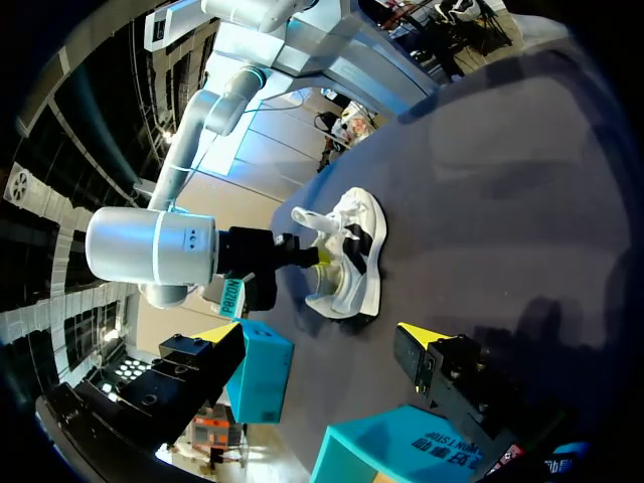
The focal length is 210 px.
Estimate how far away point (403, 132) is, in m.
0.440
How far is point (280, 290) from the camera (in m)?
0.820
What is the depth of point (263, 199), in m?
2.389
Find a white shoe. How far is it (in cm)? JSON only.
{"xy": [352, 233], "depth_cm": 38.3}
